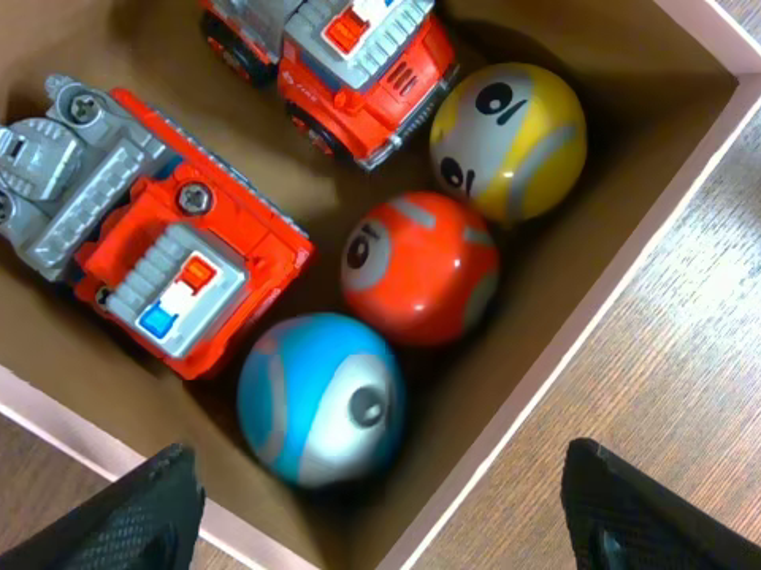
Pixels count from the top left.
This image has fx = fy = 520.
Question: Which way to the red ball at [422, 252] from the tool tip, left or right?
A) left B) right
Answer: B

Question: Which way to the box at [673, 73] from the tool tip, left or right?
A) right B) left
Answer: A

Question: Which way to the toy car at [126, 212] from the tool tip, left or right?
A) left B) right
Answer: A

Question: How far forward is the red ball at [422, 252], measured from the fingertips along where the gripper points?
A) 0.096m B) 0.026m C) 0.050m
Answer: A

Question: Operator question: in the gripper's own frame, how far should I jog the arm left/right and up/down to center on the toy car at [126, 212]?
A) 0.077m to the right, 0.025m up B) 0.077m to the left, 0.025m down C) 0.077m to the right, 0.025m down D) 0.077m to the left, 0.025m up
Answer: D

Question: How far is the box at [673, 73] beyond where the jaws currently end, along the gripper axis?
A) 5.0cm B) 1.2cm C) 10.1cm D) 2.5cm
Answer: C

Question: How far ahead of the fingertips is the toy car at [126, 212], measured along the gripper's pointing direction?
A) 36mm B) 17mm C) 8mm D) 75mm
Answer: D

